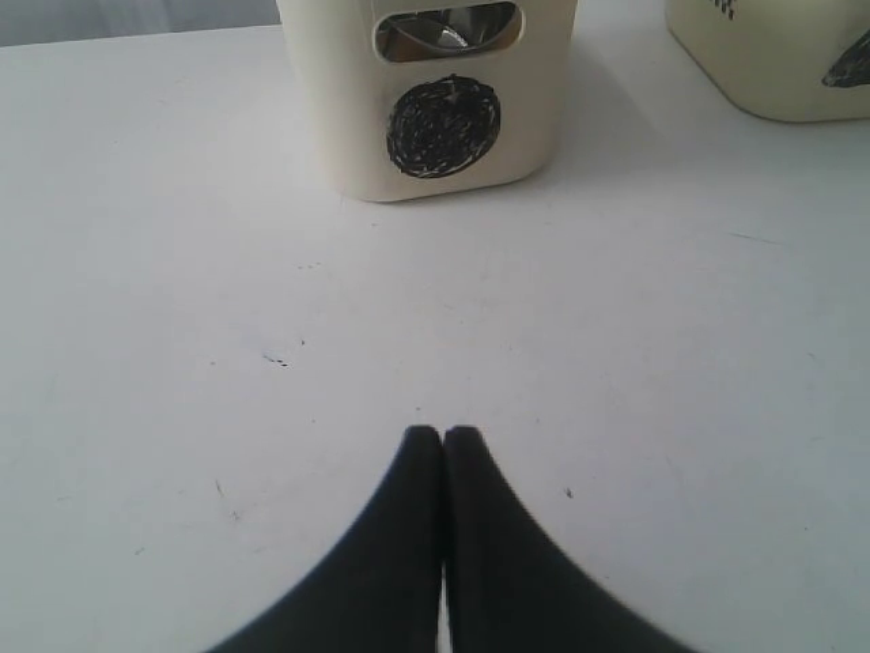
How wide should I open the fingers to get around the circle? 2.6 inches wide.
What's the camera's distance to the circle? It's 14.9 inches away.
